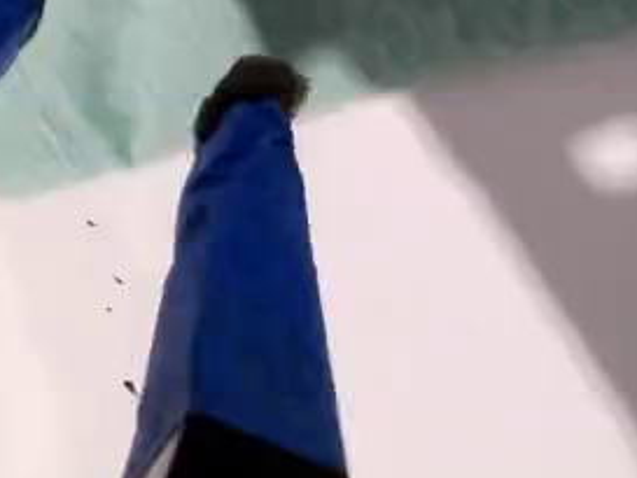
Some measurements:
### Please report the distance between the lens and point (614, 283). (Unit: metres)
around 0.190 metres

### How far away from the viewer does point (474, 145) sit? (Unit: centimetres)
around 18.9 centimetres

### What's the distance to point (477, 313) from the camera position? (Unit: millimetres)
around 203 millimetres

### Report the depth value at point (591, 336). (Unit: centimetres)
around 19.5 centimetres

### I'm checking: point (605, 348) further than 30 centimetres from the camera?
no

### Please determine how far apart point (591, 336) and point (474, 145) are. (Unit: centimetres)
around 3.7 centimetres

